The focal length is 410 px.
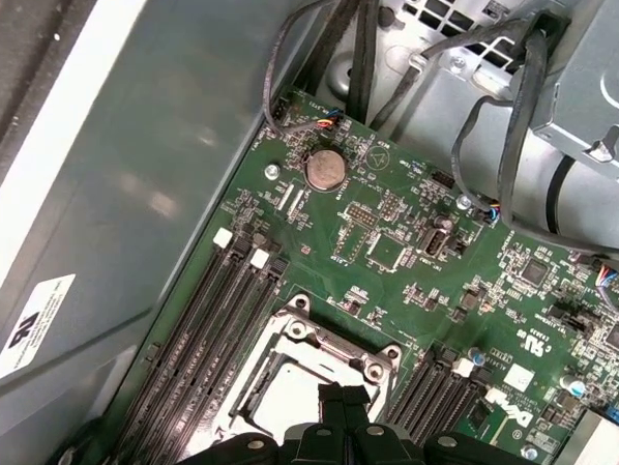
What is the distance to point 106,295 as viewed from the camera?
0.145 metres

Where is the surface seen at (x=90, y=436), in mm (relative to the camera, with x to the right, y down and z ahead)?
(-120, 112, 222)

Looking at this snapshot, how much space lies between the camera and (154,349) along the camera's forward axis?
0.218m

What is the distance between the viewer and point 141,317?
19.7 cm

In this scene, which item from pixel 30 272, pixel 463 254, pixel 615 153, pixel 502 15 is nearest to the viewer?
pixel 30 272

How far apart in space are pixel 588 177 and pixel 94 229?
0.240 metres

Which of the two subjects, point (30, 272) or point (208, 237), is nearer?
point (30, 272)

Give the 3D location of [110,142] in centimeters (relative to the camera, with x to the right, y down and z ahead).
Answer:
(-4.7, -2.1, 9.8)

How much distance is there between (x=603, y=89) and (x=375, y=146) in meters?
0.103

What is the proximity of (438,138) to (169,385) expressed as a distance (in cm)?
19.9

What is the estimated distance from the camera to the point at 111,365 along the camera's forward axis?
207 millimetres

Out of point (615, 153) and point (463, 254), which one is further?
point (463, 254)

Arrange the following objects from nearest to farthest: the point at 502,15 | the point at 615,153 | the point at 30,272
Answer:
the point at 30,272 < the point at 615,153 < the point at 502,15

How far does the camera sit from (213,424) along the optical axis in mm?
218

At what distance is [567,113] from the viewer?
0.424ft

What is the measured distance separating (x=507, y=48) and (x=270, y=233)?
14.8 centimetres

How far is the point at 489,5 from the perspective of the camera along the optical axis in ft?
0.578

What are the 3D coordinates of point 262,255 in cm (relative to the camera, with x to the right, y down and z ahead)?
(-2.3, 1.1, 19.8)

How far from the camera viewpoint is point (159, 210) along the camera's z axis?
0.499 feet

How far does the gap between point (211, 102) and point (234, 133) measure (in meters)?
0.045

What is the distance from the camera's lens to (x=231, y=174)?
212 millimetres

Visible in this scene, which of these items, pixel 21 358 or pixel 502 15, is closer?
pixel 21 358

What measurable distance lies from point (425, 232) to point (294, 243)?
2.71 inches
